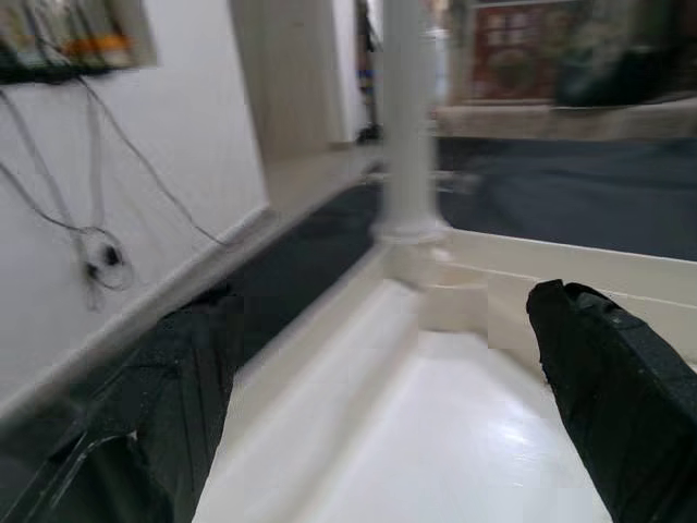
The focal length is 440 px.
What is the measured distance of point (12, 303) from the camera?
3.721 feet

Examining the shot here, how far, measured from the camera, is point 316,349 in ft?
0.71

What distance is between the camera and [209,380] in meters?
0.08

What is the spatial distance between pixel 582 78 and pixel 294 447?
2.908ft

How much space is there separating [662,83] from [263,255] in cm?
86.7

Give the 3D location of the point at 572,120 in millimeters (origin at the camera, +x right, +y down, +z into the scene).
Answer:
(417, -257, 822)

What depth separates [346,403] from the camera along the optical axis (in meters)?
0.19

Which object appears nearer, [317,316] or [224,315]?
[224,315]

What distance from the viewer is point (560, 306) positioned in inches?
3.46

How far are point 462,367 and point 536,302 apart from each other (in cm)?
12.5

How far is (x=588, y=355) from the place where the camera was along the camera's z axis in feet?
0.26

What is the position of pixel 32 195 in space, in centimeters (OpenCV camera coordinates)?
(-85.4, -16.2, 115.1)

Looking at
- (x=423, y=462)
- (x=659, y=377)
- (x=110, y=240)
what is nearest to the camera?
(x=659, y=377)

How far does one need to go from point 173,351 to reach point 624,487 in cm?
7.7

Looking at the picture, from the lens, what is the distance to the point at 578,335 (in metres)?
0.08

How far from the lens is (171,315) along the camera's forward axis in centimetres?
8.6

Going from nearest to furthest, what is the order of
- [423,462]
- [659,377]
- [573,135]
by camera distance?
[659,377] < [423,462] < [573,135]

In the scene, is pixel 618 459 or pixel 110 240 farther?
pixel 110 240

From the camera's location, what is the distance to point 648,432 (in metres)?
0.07

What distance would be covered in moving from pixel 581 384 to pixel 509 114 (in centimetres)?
87.0

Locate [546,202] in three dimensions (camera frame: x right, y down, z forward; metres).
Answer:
(0.168, -0.047, 0.377)

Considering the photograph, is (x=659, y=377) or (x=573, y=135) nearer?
(x=659, y=377)
